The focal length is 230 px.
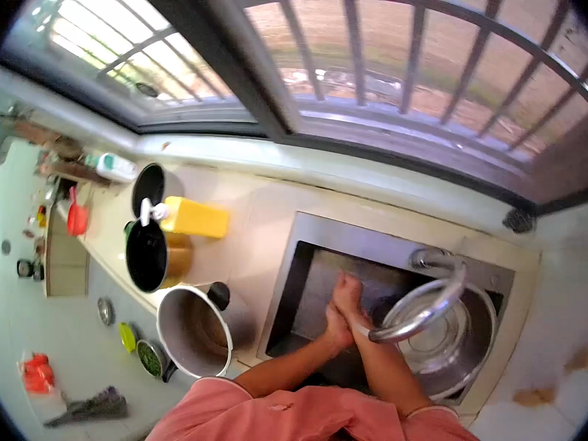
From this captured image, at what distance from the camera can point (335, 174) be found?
0.503 m

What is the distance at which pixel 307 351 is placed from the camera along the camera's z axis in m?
0.432

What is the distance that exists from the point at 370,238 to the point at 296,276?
32.4 centimetres

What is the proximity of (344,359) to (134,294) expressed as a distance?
82.0 cm

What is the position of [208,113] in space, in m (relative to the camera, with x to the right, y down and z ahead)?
(-0.301, -0.377, 0.689)

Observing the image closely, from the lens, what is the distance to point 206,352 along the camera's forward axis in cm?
54.7

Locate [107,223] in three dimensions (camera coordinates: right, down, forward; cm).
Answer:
(-99.0, 1.1, 89.2)

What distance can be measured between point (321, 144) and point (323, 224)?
8.18 inches

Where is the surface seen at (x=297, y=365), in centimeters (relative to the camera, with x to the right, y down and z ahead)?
(0.5, 29.9, 39.6)

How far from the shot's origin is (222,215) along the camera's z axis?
0.588m

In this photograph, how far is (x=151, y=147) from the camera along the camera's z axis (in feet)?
2.489

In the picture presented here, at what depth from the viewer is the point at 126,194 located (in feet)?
2.788

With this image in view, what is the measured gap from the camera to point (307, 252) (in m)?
0.758

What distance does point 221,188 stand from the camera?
67.5cm

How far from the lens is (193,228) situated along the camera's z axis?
0.513m
